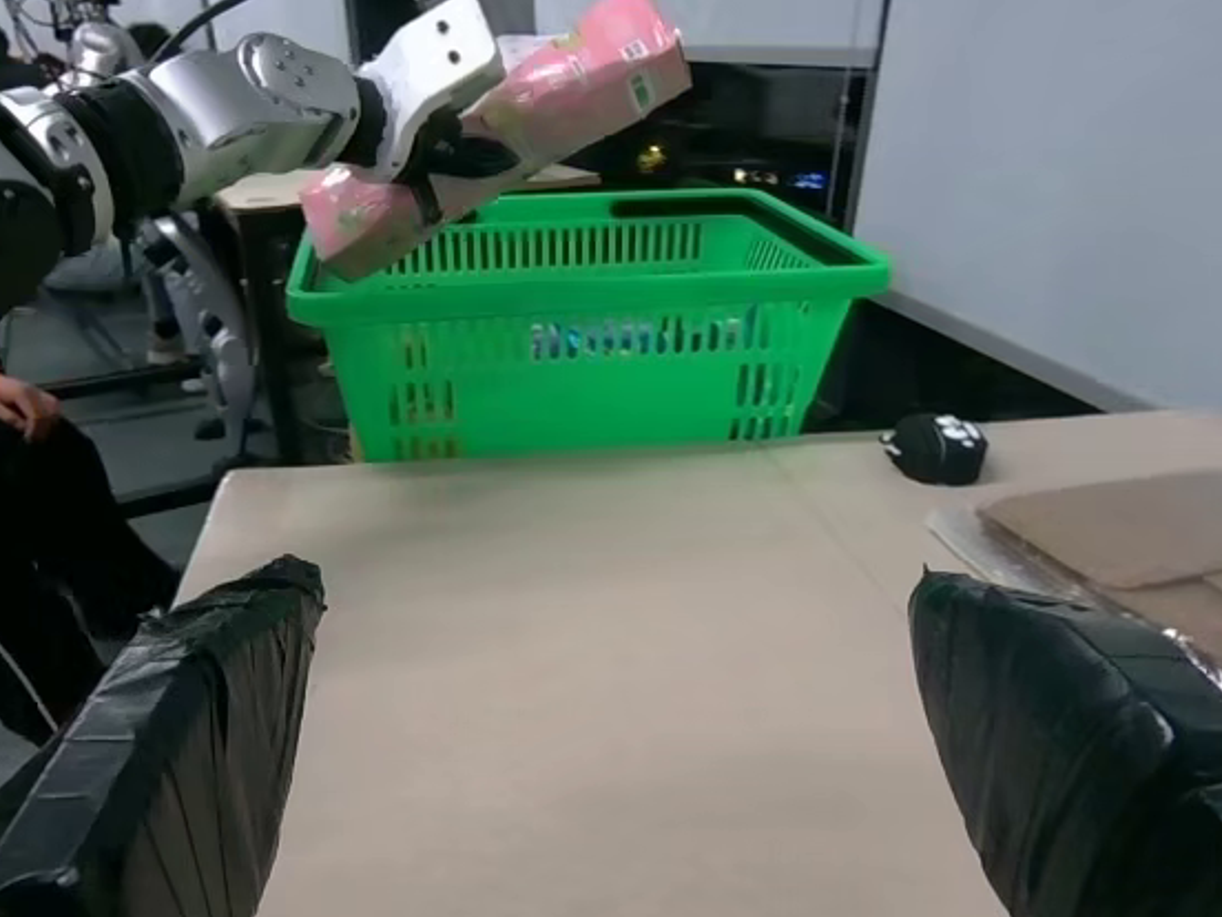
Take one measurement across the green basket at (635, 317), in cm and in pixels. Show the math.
True span ≈ 34.2 cm
Edges: (326, 337), (845, 305)
Apparent span = sqrt((845 - 326)^2 + (337 - 305)^2) = 520 px
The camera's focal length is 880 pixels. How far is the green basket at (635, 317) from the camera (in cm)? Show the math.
Distance = focal length * true span / apparent span = 880 * 34.2 / 520 = 57.9 cm
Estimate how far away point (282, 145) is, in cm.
41.3
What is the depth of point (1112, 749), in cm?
6.6
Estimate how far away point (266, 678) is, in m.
0.083
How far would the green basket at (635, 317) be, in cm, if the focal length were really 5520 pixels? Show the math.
Distance = focal length * true span / apparent span = 5520 * 34.2 / 520 = 363.0 cm
